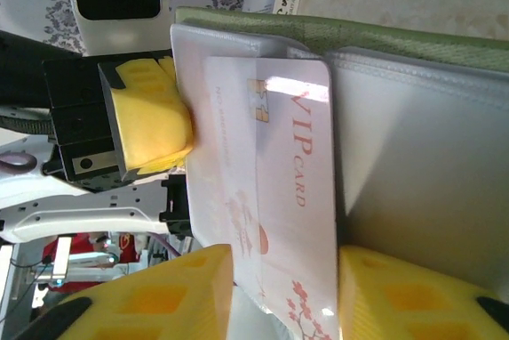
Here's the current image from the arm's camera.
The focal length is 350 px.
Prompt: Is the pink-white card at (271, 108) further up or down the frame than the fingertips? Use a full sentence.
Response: The pink-white card at (271, 108) is further up in the frame.

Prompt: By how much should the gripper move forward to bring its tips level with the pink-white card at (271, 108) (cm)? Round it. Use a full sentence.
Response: The approach depth from the fingertips to the pink-white card at (271, 108) is about 2 cm.

